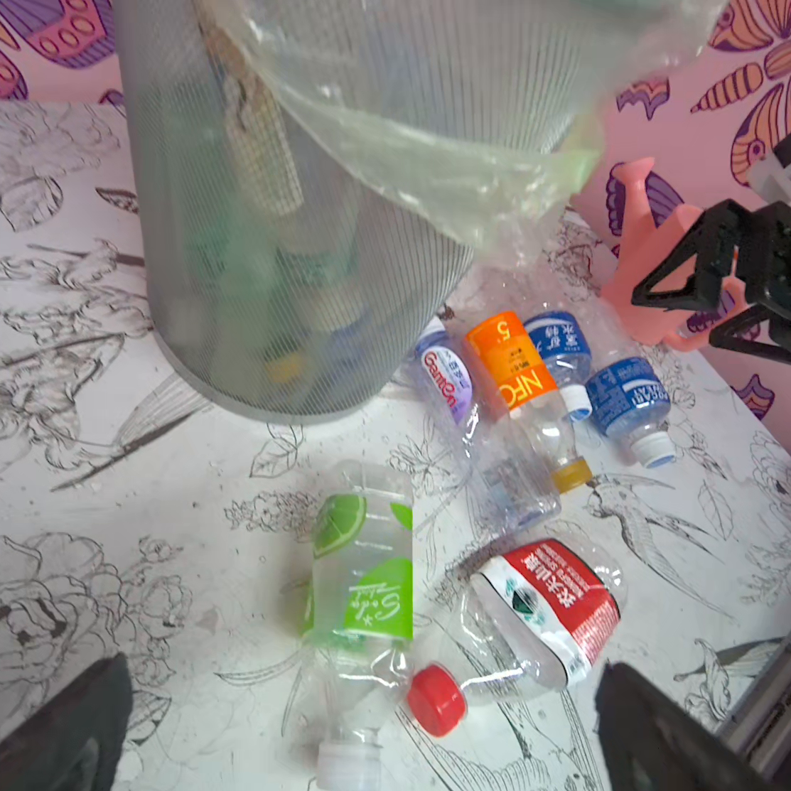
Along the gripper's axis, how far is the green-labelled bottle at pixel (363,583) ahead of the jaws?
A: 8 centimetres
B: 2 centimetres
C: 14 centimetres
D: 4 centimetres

C

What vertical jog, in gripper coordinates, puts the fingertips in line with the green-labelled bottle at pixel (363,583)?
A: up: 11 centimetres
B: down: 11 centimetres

B

